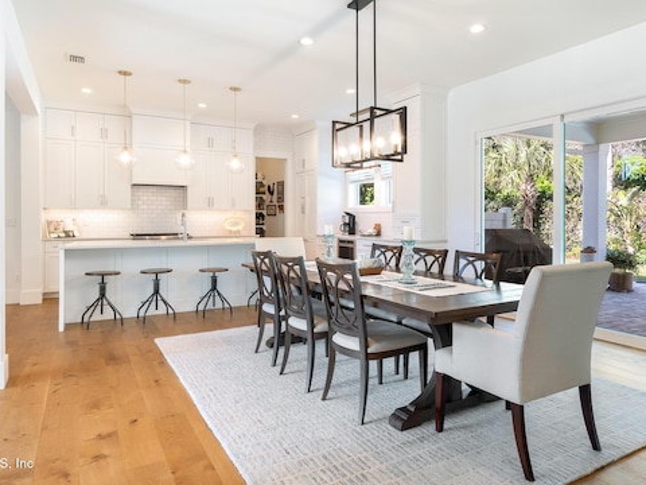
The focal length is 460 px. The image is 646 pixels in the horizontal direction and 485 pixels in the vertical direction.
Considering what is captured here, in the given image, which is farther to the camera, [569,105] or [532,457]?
[569,105]

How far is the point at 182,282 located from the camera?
5703 mm

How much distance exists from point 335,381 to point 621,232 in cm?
314

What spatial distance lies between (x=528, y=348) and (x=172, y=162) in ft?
21.6

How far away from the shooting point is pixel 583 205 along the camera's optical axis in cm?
451

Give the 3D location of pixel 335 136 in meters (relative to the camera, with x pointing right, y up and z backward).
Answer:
(0.11, 0.90, -3.90)

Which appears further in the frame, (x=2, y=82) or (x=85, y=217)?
(x=85, y=217)

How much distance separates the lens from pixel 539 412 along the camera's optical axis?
2.70m

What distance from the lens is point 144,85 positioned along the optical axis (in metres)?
5.91

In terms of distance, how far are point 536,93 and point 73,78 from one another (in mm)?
5396

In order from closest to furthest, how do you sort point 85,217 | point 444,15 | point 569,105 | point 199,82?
point 444,15 < point 569,105 < point 199,82 < point 85,217

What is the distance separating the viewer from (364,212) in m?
7.67

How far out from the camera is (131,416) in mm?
2755

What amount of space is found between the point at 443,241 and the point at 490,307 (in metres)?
3.56

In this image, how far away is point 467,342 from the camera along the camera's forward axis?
2.25 metres

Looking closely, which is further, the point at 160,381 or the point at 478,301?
the point at 160,381

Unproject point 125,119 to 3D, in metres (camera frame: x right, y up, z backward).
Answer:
(-3.08, 1.93, -7.28)

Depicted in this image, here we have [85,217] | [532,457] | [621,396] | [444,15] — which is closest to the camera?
[532,457]

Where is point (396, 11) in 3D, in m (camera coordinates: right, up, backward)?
(0.60, 1.88, -3.72)

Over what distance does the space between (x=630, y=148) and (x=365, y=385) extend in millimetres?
3506

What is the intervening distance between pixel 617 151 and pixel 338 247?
434 cm

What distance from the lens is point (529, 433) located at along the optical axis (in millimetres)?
2442

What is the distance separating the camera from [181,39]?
14.3 feet
